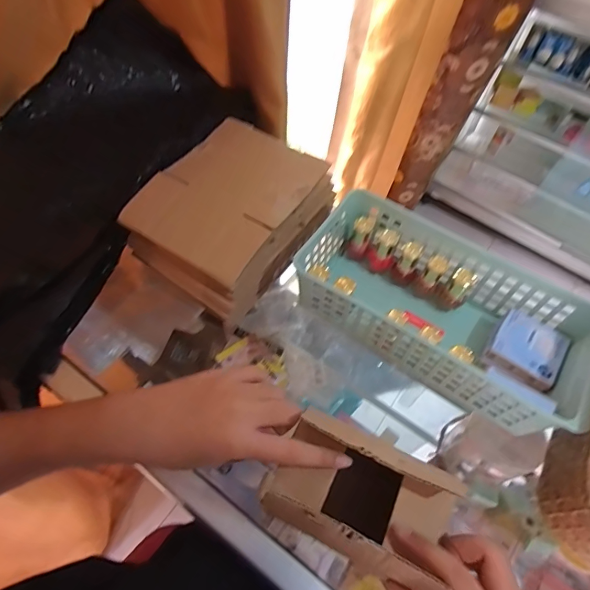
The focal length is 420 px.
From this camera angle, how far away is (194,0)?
50.0cm

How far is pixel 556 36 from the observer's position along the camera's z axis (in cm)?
128.9

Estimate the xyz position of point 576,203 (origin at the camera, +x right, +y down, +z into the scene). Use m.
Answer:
(1.063, -0.348, 1.574)

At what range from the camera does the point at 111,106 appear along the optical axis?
0.555 meters

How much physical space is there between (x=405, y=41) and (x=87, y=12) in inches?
23.37

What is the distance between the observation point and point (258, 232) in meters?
0.454

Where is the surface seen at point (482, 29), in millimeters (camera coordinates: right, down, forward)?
(479, -677, 1061)

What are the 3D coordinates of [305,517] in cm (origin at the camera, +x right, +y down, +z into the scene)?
(0.7, 14.6, 27.3)

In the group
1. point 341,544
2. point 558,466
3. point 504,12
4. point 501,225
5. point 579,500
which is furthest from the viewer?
point 501,225

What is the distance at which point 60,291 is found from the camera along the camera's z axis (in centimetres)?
44.7

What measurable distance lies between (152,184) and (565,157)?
1.561m

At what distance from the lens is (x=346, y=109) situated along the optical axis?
98.9cm

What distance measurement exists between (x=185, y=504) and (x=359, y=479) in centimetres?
18.4

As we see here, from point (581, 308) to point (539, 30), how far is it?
1326 mm

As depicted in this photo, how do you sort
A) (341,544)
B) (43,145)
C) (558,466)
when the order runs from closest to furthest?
(341,544) < (558,466) < (43,145)

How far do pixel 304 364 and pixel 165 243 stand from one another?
49.8cm

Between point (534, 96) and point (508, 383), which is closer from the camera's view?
point (508, 383)

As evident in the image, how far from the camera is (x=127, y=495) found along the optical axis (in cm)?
128.7

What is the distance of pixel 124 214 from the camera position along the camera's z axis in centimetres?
45.8

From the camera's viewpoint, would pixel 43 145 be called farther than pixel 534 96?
No

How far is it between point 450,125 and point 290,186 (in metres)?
1.080

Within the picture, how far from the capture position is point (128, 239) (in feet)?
1.610

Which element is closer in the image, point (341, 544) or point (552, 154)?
point (341, 544)
